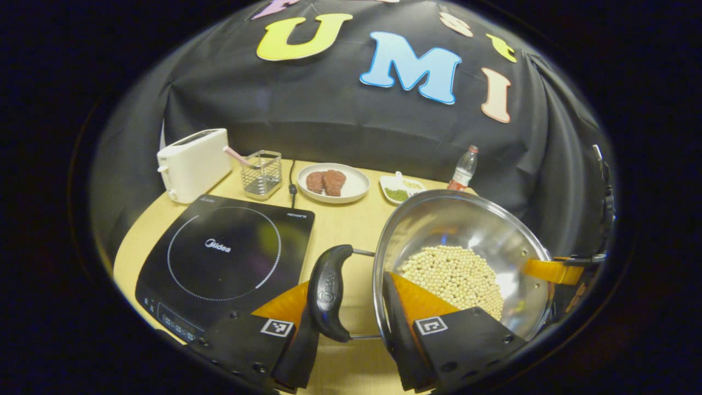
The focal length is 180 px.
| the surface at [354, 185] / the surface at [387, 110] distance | 323 millimeters |
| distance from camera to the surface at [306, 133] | 590 millimeters |
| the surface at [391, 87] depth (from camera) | 486 millimeters |
